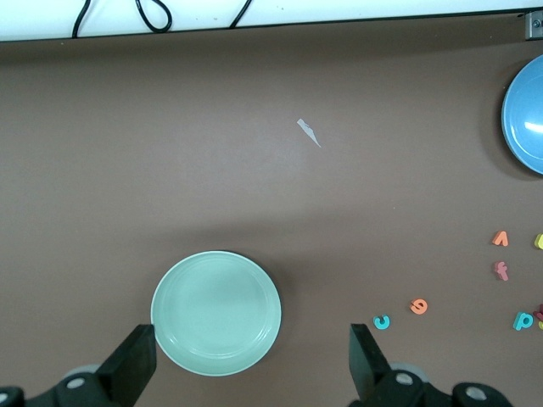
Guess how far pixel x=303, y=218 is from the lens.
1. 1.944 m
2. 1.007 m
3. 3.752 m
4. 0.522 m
4
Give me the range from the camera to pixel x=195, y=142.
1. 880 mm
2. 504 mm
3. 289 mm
2
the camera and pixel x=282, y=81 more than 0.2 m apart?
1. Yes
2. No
1
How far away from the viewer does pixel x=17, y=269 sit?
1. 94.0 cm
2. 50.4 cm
2
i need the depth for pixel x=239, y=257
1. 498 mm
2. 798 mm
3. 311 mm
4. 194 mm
1
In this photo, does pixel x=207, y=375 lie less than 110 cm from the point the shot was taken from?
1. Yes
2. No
1
